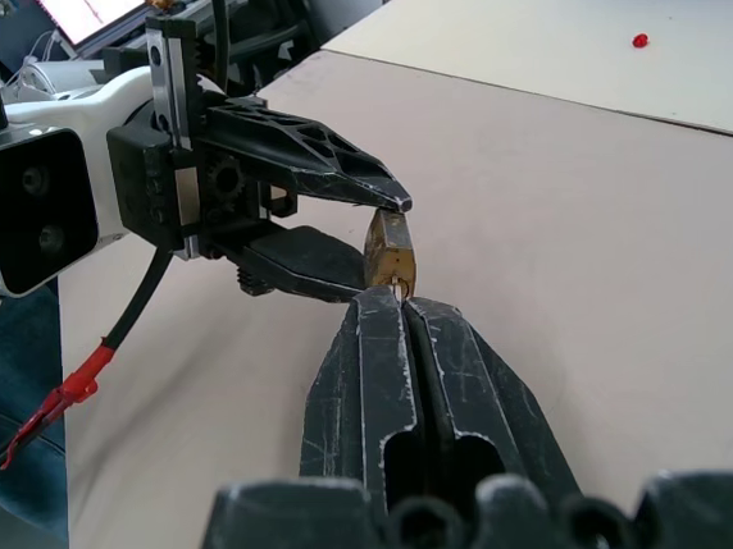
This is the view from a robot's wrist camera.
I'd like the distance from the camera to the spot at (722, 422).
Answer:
167 mm.
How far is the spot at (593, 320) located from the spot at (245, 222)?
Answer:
148 mm.
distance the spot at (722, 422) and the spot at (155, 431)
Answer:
263 mm.
